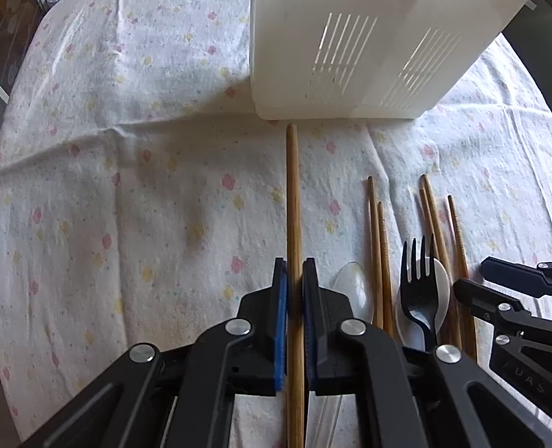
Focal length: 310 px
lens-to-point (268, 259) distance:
17.6cm.
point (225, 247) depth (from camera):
17.5cm.
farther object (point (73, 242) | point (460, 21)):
Point (73, 242).
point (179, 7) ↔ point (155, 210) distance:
19.7cm.
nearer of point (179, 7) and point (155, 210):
Point (155, 210).
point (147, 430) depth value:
5.2cm.
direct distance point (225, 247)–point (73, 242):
10.2cm.
